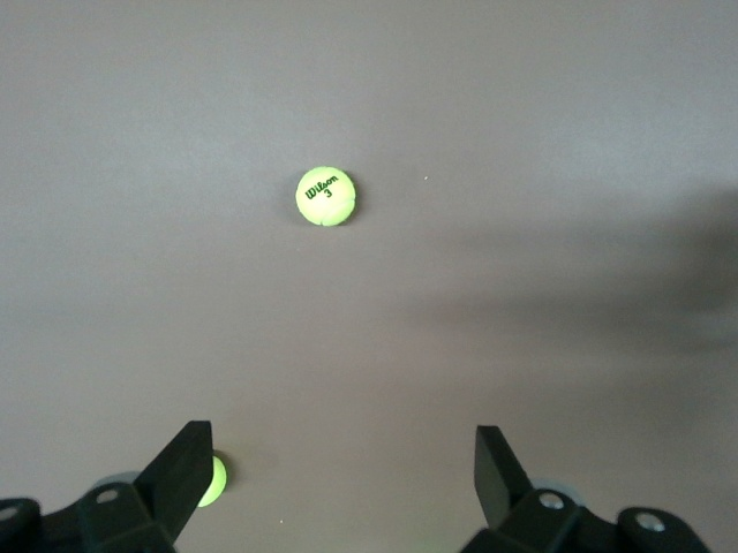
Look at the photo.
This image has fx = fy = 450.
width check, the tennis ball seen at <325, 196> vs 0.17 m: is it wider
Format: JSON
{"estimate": false}
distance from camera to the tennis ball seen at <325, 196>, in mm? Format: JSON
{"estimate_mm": 493}
